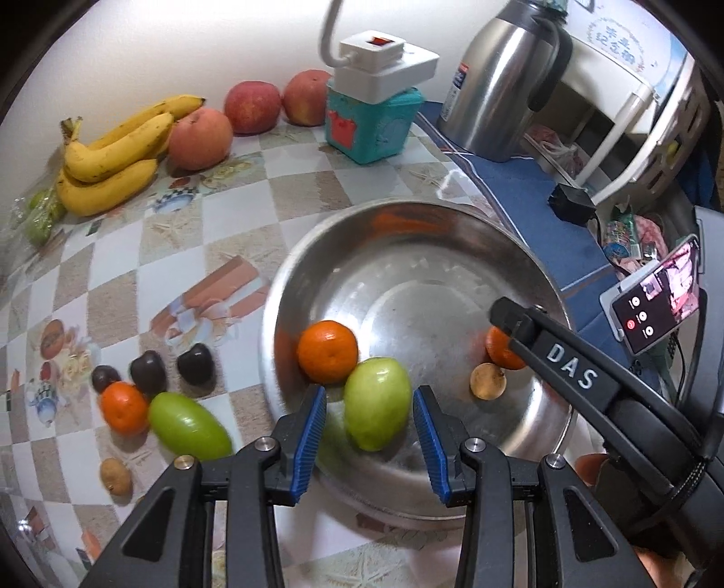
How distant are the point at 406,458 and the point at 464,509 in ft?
0.165

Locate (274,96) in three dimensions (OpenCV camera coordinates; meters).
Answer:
(-0.106, -0.257, 0.231)

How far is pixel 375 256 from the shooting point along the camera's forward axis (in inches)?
8.15

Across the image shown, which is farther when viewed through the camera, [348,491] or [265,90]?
[265,90]

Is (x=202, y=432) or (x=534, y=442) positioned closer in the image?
(x=202, y=432)

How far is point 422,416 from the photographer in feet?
0.317

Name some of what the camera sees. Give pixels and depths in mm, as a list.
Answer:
- green fruit (376, 402): 138 mm
- checked tablecloth (149, 253): 178 mm
- orange (327, 350): 148 mm
- teal box (371, 122): 207 mm

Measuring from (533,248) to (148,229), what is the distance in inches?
15.18

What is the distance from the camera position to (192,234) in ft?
0.631

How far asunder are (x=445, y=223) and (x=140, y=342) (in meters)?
0.255

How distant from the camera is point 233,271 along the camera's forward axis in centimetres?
18.7

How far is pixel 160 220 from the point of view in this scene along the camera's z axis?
0.629ft

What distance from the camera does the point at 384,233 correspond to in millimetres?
205

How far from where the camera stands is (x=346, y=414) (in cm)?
14.4

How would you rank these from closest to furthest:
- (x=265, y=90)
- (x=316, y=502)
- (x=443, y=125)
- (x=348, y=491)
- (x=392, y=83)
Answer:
(x=348, y=491)
(x=316, y=502)
(x=392, y=83)
(x=265, y=90)
(x=443, y=125)

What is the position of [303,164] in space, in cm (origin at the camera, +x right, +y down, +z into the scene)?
(-6.4, -15.5, 24.4)

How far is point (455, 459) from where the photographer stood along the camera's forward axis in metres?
0.069

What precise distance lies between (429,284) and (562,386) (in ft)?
0.491
